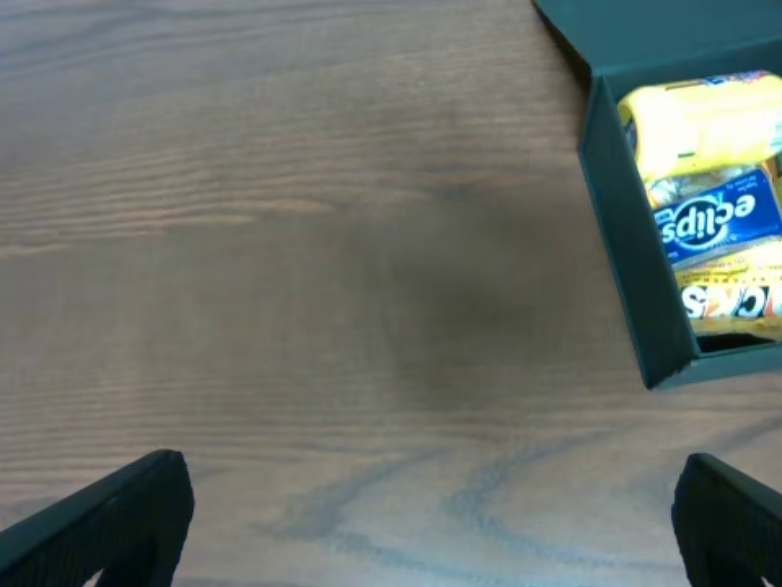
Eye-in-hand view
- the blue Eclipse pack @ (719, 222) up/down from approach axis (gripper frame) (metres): 0.03 down
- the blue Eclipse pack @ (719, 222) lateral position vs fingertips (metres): 0.17 right
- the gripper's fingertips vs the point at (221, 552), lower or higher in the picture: higher
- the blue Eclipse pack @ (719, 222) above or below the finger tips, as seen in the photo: above
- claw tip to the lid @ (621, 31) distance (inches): 14
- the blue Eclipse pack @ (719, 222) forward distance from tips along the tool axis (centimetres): 23
